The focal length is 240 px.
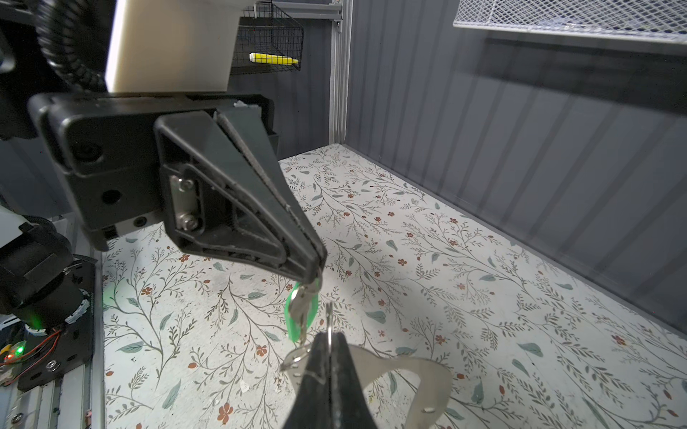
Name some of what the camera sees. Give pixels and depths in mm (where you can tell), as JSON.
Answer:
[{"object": "green tag", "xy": [311, 309], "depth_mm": 115}, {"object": "keyring", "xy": [293, 327]}]

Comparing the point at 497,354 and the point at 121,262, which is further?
the point at 121,262

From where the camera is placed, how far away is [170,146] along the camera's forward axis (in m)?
0.10

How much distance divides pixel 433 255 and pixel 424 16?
51.4 cm

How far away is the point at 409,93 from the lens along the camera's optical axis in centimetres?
65.6

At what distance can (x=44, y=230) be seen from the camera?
0.31 m

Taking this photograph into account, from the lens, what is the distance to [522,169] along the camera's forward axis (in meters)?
0.50

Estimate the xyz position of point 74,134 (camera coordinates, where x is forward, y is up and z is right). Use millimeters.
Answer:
(79, 23, -84)

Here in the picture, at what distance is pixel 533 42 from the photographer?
42.6 cm

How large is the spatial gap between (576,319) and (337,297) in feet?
1.28

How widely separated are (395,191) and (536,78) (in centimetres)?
35.0

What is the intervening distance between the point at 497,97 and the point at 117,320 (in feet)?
2.57

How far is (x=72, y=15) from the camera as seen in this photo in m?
0.09

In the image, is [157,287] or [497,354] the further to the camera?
[157,287]

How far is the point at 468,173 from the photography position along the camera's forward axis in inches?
23.52

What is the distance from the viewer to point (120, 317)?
378 mm

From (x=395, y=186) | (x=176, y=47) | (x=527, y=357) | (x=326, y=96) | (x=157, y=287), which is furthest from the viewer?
(x=326, y=96)

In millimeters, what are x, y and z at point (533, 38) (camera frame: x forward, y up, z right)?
(425, 282, 359)
